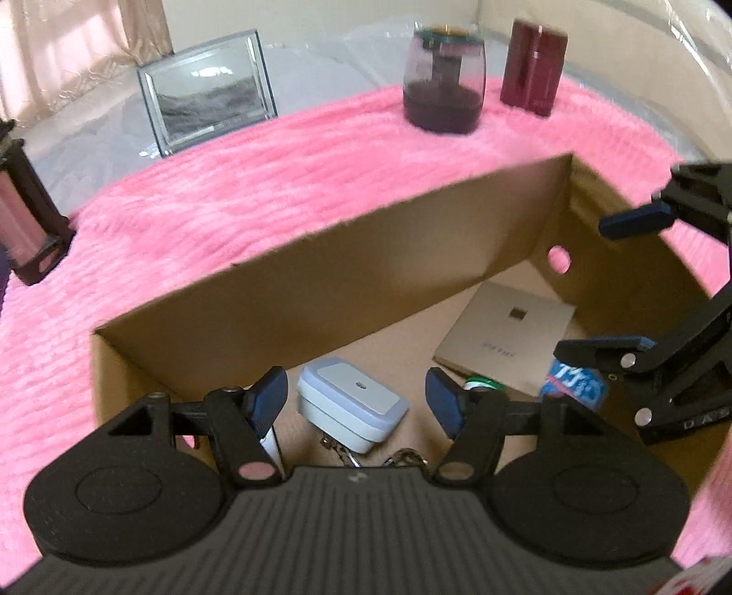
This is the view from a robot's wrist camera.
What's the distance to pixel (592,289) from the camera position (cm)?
Around 23.6 cm
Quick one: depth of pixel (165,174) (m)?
Around 0.422 m
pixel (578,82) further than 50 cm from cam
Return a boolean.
True
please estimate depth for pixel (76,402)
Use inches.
Around 9.3 in
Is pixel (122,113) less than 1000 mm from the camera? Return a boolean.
True
